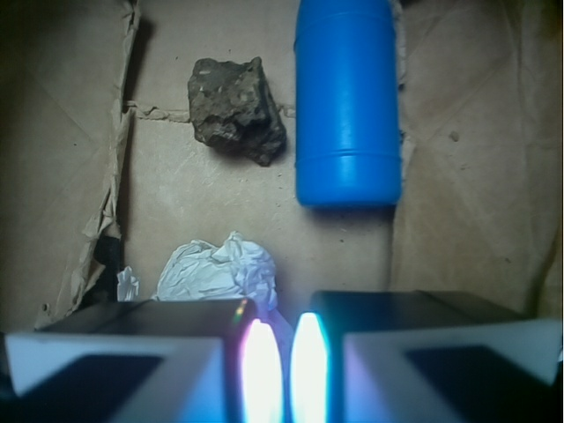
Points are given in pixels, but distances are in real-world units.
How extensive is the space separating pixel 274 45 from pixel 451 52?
7.1 centimetres

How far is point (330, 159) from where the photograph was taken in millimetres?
89

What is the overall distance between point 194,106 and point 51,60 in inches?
3.47

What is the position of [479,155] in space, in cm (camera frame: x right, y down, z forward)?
(8.3, -2.4, 10.9)

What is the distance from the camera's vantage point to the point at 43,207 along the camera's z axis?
124 millimetres

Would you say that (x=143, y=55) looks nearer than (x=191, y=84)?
No

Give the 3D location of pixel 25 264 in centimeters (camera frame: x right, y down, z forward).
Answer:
(-11.1, 2.2, 12.4)

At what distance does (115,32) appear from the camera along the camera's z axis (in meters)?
0.119

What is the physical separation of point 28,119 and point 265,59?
11.2 centimetres

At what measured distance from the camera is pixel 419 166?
0.110m

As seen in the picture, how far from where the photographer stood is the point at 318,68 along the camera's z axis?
3.60 inches

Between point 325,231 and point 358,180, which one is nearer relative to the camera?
point 358,180

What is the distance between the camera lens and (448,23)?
10.8 cm

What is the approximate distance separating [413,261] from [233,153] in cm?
8.2

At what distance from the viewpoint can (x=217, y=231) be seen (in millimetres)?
119

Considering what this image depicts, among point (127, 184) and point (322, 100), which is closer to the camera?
point (322, 100)

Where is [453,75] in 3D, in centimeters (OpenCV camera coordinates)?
(7.3, -5.6, 10.9)

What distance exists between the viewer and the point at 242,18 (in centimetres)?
11.8

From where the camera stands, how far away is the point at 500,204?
0.355ft

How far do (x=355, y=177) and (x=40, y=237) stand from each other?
0.443 ft

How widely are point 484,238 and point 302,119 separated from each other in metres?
0.084
